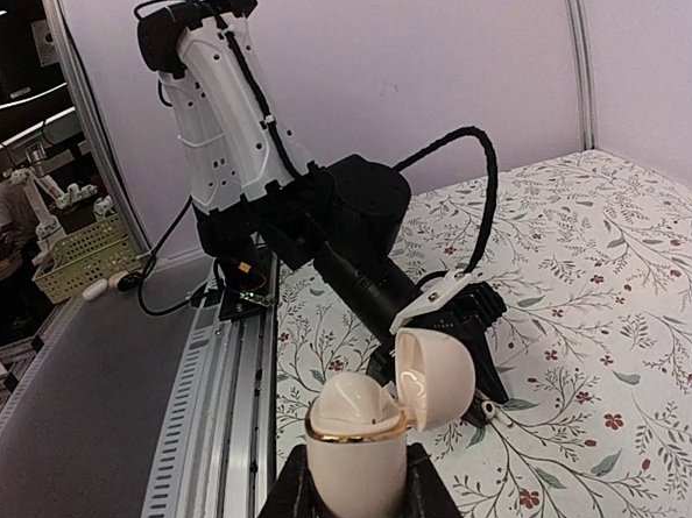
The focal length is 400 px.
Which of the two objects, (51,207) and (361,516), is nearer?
(361,516)

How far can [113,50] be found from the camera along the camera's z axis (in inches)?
23.00

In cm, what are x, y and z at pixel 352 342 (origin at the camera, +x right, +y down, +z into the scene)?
(0.7, 9.2, 42.8)

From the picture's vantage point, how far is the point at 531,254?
0.476m

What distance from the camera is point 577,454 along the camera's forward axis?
0.779ft

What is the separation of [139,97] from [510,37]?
0.743m

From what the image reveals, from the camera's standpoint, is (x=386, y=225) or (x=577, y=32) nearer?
(x=386, y=225)

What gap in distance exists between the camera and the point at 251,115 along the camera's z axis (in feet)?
1.083

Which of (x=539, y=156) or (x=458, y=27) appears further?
(x=539, y=156)

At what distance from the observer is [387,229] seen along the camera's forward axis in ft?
0.933

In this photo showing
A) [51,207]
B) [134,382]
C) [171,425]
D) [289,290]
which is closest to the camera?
[171,425]

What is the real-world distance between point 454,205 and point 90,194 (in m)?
1.107

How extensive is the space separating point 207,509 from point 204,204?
35.9 centimetres

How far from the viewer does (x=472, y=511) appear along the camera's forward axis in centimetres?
23.0

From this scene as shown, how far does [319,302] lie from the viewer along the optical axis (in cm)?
51.4

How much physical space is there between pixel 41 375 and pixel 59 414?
6.28 inches

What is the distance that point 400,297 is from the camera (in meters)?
0.311

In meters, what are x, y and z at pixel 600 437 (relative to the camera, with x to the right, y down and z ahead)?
(0.196, 0.138, 0.242)

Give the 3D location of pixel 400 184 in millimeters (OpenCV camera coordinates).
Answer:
(41, -56, 293)

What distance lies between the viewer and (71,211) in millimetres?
1122

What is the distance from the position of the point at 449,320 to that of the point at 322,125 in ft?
1.892

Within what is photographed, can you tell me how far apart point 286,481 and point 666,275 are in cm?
48.1

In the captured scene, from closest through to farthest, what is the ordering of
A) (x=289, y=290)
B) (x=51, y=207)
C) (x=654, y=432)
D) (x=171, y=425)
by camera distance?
(x=654, y=432), (x=171, y=425), (x=289, y=290), (x=51, y=207)
